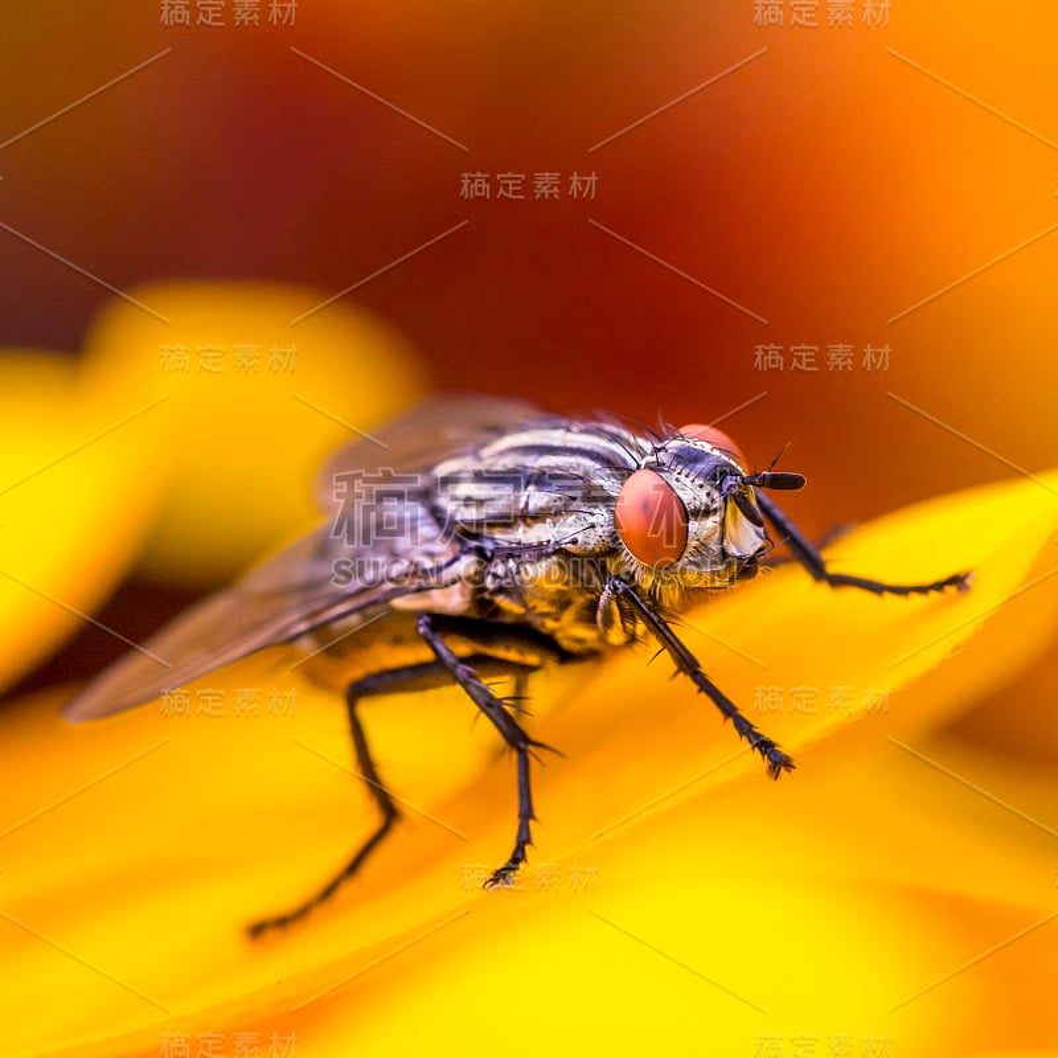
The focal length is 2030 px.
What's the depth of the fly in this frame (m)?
0.031

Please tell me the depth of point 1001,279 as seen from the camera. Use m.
0.031

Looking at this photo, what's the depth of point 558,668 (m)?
0.031

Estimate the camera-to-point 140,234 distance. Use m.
0.032

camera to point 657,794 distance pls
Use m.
0.028

